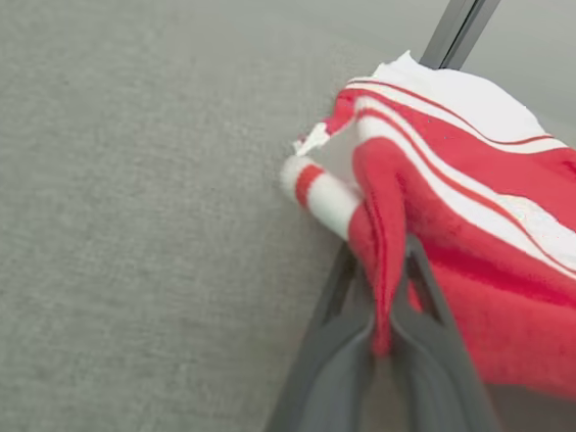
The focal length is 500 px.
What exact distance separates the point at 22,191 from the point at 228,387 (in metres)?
0.10

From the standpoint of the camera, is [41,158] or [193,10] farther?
[193,10]

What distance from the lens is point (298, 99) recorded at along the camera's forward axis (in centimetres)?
28.5

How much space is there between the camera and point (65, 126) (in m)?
0.22

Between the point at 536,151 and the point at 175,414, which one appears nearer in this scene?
the point at 175,414

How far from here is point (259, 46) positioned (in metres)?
0.32

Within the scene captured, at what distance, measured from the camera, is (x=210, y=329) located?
16.8cm

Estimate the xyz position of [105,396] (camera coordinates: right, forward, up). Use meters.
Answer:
(-0.048, 0.148, -0.049)

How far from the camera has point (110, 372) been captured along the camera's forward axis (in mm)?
152

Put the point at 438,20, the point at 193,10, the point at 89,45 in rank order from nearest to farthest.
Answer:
the point at 89,45 < the point at 193,10 < the point at 438,20

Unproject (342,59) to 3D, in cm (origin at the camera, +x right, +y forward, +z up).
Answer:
(3.7, 34.2, 10.7)

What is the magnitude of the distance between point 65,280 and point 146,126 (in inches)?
3.35

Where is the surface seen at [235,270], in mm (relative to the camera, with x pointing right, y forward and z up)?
(-18, 186, -19)

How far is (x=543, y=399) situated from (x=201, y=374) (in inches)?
4.92

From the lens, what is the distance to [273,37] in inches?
13.41

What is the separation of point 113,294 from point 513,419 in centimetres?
14.1

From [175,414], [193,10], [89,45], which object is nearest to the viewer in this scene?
[175,414]

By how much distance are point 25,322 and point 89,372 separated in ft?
0.08

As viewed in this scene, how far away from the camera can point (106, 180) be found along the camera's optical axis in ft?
0.67

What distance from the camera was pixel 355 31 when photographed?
2.190 feet

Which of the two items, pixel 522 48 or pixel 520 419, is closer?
pixel 520 419

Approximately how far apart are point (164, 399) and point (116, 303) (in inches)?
1.39

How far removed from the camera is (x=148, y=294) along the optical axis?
0.17 m
